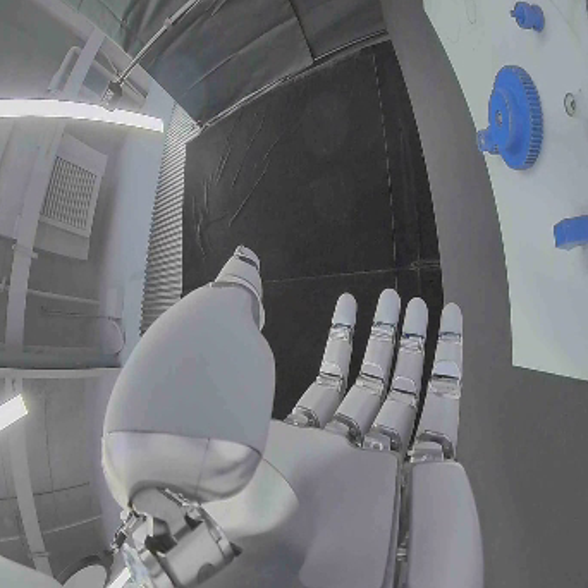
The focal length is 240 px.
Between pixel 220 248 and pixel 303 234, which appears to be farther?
pixel 220 248

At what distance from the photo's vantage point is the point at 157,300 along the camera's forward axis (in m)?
1.477

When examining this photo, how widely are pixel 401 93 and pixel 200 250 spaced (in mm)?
1169

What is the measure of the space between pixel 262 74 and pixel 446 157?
110.9 cm

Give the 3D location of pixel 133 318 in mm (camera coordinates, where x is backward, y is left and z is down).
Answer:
(-1578, 1271, 162)

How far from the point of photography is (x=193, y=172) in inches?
52.84

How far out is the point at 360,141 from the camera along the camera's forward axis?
80.9 centimetres

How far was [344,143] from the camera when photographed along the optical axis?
0.844 meters

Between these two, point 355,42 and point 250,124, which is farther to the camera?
point 250,124

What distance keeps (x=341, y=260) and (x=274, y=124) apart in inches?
25.53

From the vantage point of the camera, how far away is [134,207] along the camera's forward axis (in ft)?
5.450

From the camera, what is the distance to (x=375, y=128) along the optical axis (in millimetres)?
775

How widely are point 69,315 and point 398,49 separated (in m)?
2.661

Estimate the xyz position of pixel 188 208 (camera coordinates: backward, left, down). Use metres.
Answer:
(-1.343, 0.664, -0.435)

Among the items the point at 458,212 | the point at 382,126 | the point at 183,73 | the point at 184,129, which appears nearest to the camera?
the point at 458,212

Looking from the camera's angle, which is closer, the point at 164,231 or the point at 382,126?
the point at 382,126

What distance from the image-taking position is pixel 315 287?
0.897m

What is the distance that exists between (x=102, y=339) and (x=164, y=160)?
4.791 ft

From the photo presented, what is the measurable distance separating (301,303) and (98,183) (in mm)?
2065

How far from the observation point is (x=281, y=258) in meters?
0.983

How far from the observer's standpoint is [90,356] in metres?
1.609

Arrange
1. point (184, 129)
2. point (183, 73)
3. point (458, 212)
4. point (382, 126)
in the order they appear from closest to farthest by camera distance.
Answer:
point (458, 212) < point (382, 126) < point (183, 73) < point (184, 129)

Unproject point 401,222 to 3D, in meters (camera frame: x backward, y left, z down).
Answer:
(-0.731, -0.363, -0.191)
